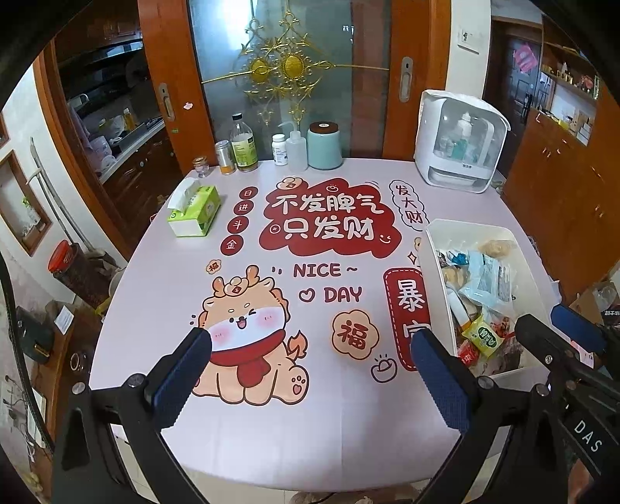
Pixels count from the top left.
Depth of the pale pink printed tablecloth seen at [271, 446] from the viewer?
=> Close to 10.8 in.
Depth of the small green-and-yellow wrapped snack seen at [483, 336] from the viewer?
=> Close to 11.8 in.
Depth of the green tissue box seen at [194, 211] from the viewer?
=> Close to 20.1 in.
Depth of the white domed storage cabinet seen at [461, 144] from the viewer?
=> Close to 20.8 in.
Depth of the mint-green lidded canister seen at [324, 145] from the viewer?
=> Close to 25.2 in.
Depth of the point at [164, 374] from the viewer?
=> Close to 2.8 in.
